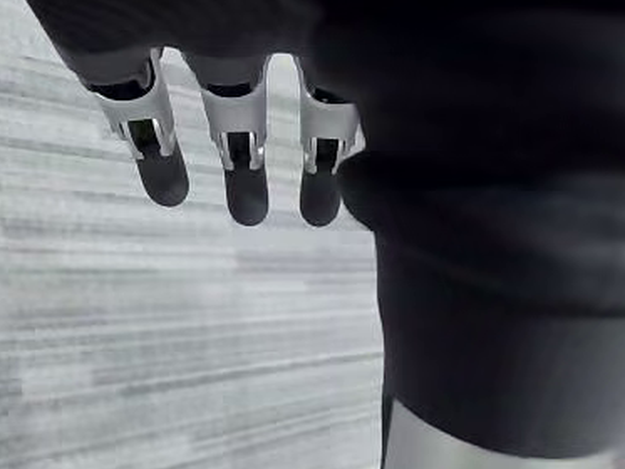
Is the point at (77, 304) at a shallower depth than the point at (483, 446)? Yes or no?
No
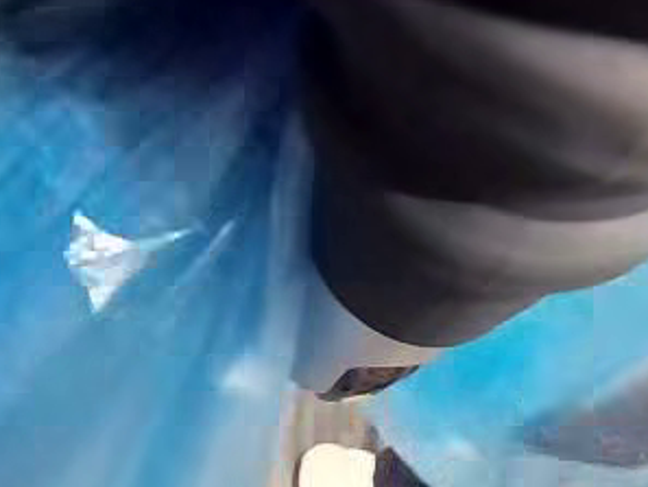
Is the point at (572, 132) at a shallower depth than the point at (300, 68)? Yes or no?
Yes
